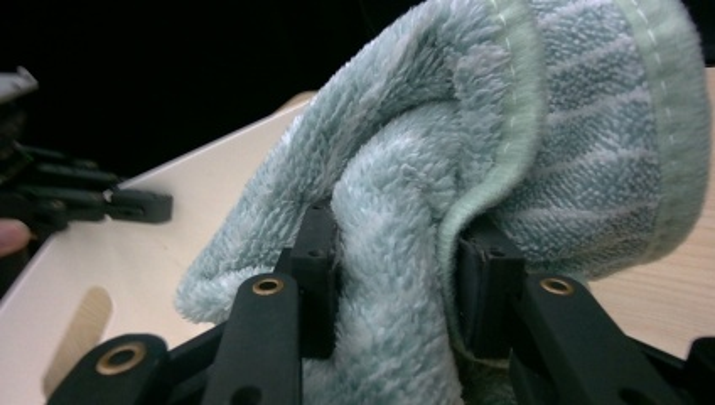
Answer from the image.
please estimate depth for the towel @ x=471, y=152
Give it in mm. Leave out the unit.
83
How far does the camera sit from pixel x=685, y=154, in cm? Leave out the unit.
7.4
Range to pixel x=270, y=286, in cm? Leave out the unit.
7.2
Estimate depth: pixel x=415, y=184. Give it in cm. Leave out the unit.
8.3
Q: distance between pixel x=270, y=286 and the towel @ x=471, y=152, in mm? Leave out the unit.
52
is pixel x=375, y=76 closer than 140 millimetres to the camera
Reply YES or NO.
YES
